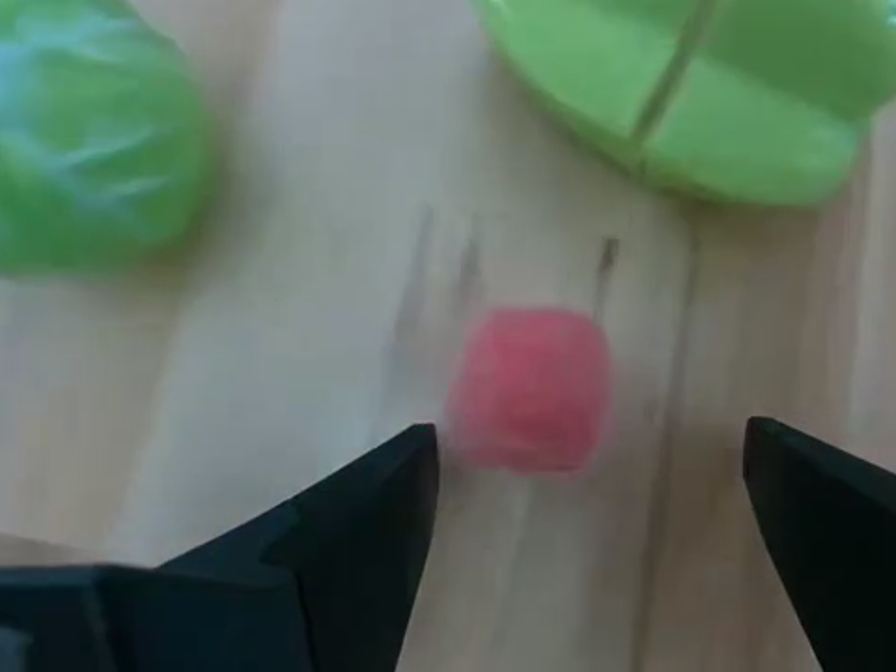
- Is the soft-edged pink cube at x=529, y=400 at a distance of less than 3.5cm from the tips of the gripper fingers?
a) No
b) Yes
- b)
